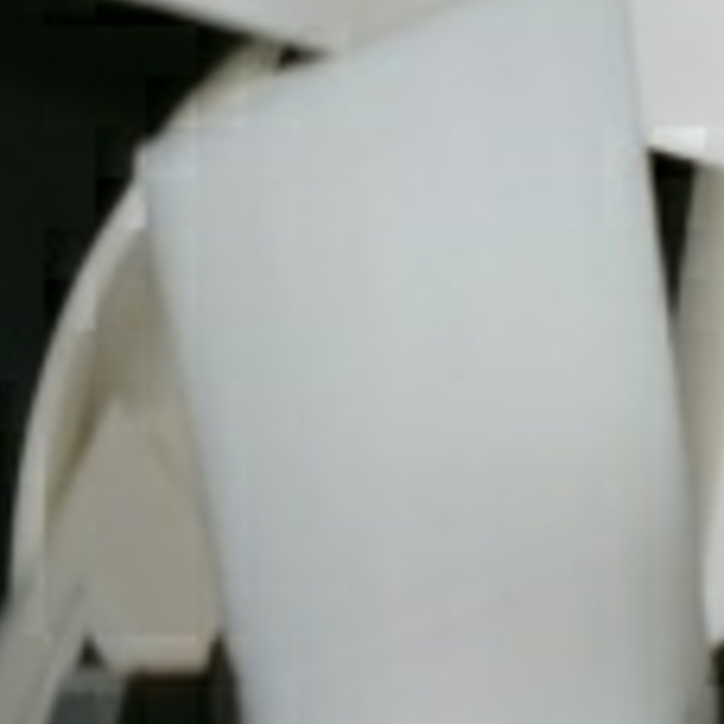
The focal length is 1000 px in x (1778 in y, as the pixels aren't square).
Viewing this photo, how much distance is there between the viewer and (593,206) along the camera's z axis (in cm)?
8.3

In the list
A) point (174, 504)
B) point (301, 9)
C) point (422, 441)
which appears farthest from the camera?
point (174, 504)

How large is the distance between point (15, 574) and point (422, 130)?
93 mm

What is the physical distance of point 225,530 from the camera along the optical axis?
0.283 ft

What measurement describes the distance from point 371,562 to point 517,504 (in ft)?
0.042

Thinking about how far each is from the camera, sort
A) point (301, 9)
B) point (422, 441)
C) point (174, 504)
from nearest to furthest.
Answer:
1. point (422, 441)
2. point (301, 9)
3. point (174, 504)

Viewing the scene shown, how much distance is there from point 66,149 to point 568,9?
0.112 meters

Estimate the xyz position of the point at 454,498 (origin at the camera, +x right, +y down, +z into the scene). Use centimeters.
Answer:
(0.8, 0.7, 8.6)

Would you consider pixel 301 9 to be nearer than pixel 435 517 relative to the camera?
No

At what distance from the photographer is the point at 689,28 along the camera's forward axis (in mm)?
132

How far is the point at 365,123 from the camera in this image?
82mm

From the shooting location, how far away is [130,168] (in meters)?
0.171

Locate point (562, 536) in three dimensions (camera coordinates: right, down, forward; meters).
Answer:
(0.017, 0.008, 0.086)

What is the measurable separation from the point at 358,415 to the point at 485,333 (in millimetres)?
11

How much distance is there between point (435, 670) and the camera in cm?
8.7

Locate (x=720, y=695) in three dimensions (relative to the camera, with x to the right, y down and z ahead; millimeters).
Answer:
(31, 16, 88)

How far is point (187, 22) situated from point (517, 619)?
0.100 meters

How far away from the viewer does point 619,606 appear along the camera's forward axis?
87 mm

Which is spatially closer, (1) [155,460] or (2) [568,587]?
(2) [568,587]

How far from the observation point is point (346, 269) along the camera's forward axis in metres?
0.084

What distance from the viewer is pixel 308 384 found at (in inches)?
3.34

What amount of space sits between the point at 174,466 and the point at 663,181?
0.085 m

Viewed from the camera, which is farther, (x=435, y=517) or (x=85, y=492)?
(x=85, y=492)
